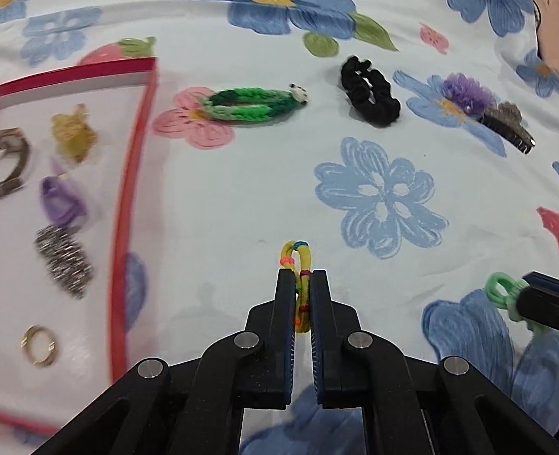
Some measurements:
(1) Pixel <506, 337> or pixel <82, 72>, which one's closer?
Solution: pixel <506, 337>
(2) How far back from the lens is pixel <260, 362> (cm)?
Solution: 7.8 centimetres
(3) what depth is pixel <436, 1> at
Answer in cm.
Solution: 45.8 centimetres
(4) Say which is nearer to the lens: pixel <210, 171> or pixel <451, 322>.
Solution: pixel <451, 322>
